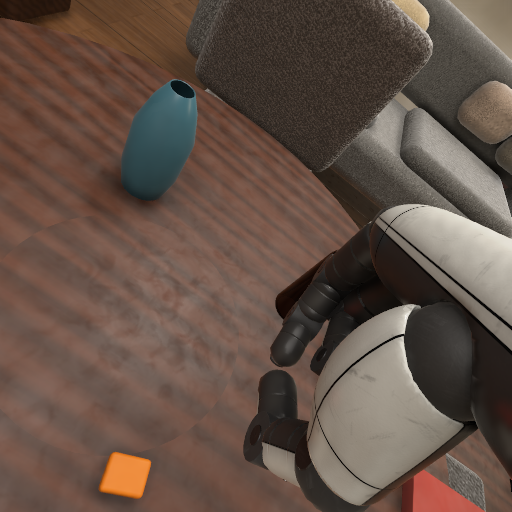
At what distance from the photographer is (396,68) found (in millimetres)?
835

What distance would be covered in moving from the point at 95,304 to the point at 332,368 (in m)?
0.464

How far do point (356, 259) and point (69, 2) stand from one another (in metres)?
2.474

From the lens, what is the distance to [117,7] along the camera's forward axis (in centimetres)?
225.7

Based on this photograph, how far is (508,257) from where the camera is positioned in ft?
0.305

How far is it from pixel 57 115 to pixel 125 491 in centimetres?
61.0

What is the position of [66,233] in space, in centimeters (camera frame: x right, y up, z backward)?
(-28.6, 3.4, -53.3)

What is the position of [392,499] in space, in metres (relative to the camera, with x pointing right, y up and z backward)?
(0.225, -0.402, -0.582)

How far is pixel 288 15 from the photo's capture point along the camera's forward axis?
2.760ft

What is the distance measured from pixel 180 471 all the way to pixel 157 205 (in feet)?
1.398

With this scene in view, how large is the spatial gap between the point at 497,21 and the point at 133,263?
3.412 metres

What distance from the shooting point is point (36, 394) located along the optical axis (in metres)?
0.414

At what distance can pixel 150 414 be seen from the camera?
1.523 ft

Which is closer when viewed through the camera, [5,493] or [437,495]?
[5,493]

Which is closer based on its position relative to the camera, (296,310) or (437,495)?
(296,310)

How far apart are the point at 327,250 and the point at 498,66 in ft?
6.357

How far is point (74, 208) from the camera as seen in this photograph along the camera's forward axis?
0.560 metres

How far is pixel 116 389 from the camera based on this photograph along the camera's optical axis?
45.9cm

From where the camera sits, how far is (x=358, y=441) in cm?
10.4

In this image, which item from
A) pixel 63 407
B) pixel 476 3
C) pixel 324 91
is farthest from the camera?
pixel 476 3

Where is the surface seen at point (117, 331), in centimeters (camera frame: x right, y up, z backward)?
(-19.5, -10.6, -49.7)

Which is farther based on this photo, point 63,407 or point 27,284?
point 27,284

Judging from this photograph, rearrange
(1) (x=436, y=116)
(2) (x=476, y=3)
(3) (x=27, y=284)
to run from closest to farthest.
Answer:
(3) (x=27, y=284), (1) (x=436, y=116), (2) (x=476, y=3)
